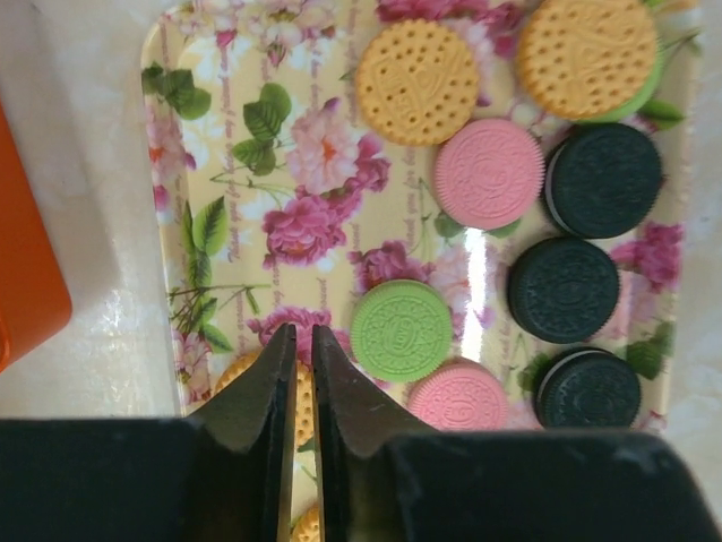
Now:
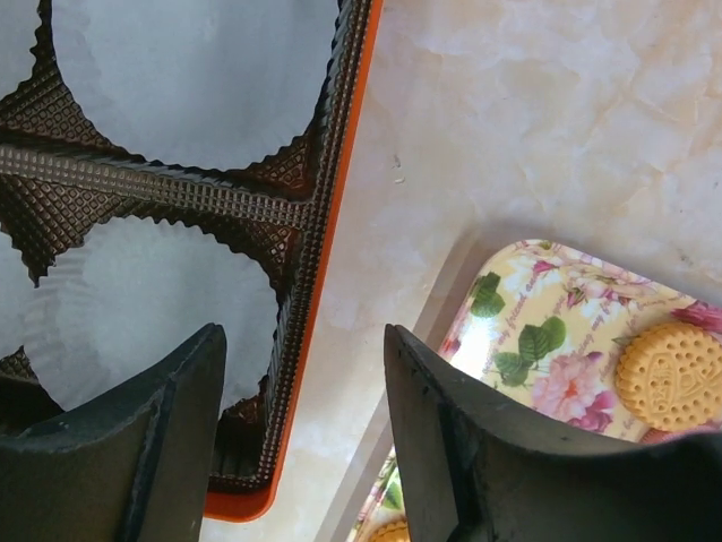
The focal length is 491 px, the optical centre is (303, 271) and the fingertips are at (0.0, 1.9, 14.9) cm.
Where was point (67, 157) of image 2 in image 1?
out of view
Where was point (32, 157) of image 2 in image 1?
out of view
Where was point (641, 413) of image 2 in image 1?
[395, 135]
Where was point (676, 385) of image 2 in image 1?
[414, 88]
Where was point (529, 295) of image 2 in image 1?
[229, 75]
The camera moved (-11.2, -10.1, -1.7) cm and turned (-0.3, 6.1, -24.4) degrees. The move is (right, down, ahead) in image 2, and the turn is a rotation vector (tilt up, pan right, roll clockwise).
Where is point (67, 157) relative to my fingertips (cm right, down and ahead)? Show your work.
Match in image 1: out of view, so can't triangulate
Estimated depth ≈ 15.9 cm
Right of the camera = (x − centre x) × depth / focal length = (67 − 303) × 15.9 / 491 = -7.6 cm
Down from the camera = (y − centre y) × depth / focal length = (157 − 271) × 15.9 / 491 = -3.7 cm
From the fingertips = (right, down, depth) − fingertips = (-7.6, -3.7, 15.9) − (0.0, 1.9, 14.9) = (-7.6, -5.6, 1.0) cm
Between the fingers? no
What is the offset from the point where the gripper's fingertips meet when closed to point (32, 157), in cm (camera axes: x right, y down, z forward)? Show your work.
Match in image 1: out of view, so can't triangulate
Estimated depth ≈ 15.8 cm
Right of the camera = (x − centre x) × depth / focal length = (32 − 303) × 15.8 / 491 = -8.7 cm
Down from the camera = (y − centre y) × depth / focal length = (157 − 271) × 15.8 / 491 = -3.7 cm
From the fingertips = (right, down, depth) − fingertips = (-8.7, -3.7, 15.8) − (0.0, 1.9, 14.9) = (-8.7, -5.6, 0.9) cm
Between the fingers? no
